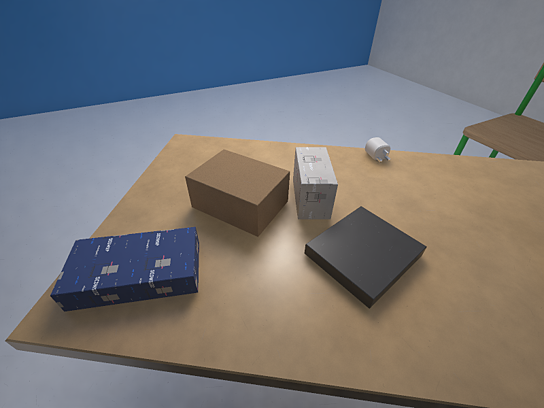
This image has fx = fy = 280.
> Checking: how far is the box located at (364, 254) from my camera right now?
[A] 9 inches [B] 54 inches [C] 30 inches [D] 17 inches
D
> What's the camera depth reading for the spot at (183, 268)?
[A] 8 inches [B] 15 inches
B
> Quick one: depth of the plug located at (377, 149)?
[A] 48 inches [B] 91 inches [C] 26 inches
C
